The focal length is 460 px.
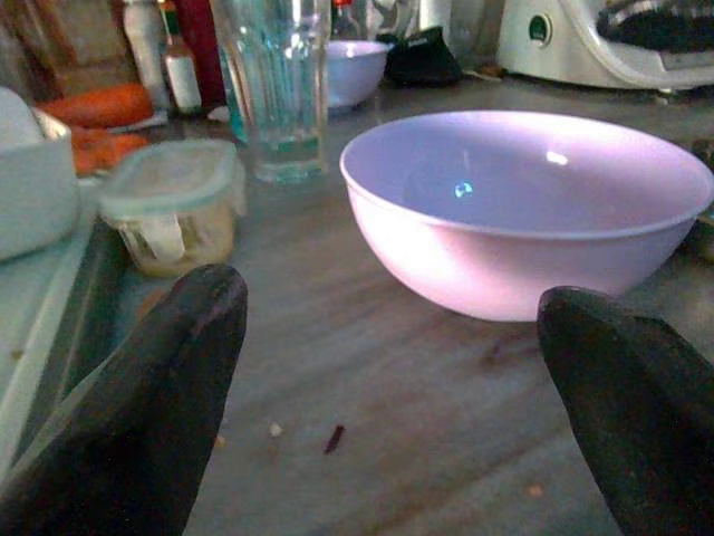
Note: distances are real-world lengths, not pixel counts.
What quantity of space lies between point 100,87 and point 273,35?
305mm

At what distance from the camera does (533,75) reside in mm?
586

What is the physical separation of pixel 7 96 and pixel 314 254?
0.611 feet

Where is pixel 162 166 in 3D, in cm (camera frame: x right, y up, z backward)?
(-10.6, 5.3, -23.9)

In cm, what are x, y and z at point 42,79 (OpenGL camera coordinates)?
(-32.9, 19.2, -46.1)

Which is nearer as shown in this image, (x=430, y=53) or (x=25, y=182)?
(x=25, y=182)

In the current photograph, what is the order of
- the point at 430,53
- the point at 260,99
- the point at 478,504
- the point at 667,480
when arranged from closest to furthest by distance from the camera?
the point at 667,480
the point at 478,504
the point at 260,99
the point at 430,53

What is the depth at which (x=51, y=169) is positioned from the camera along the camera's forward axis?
0.651 ft

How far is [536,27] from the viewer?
0.553 m

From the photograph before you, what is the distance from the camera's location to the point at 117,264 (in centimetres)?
22.1

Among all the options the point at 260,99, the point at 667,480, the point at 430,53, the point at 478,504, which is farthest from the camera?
the point at 430,53

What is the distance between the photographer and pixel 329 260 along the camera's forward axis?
0.231 m

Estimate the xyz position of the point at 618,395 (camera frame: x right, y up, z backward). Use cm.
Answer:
(4.1, -2.1, -7.2)

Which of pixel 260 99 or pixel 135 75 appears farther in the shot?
pixel 135 75

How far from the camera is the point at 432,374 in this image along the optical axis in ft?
0.529

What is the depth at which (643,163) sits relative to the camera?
203 millimetres

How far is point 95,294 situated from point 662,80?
0.552m

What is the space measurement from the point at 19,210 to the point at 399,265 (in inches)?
6.66

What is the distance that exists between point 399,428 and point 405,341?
41 millimetres

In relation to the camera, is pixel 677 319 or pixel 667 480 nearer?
pixel 667 480

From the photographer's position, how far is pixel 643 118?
421 mm

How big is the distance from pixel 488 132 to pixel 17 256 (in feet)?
0.785

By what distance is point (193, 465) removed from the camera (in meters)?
0.071
